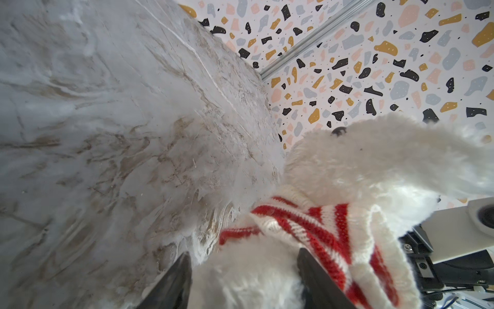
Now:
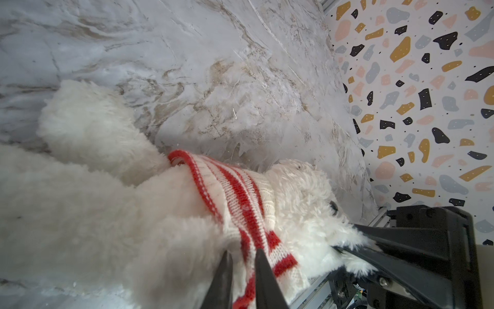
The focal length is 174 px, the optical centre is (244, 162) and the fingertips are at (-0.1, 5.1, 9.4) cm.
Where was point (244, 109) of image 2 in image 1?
[202, 158]
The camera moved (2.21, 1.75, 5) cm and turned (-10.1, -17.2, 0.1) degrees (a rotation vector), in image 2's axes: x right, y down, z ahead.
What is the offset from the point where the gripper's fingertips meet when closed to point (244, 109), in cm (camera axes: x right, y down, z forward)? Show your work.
In image 1: (202, 158)
Lens distortion: small, but non-square pixels can throw off triangulation
Estimated depth ≈ 30.5 cm
Right of the camera ≈ 0.1 cm
Down from the camera ≈ -8.7 cm
Offset = (right, down, depth) − fingertips = (0.1, -8.7, 30.5) − (-0.1, 5.1, 9.4) = (0.2, -13.8, 21.1) cm
Between the fingers? no
